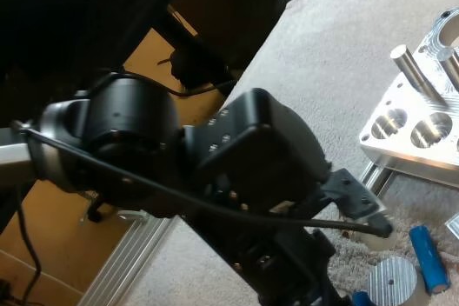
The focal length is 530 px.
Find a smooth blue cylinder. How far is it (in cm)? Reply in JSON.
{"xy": [433, 271], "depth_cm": 46.7}
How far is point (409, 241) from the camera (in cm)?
51.9
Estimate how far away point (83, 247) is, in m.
2.465
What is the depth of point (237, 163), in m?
0.332
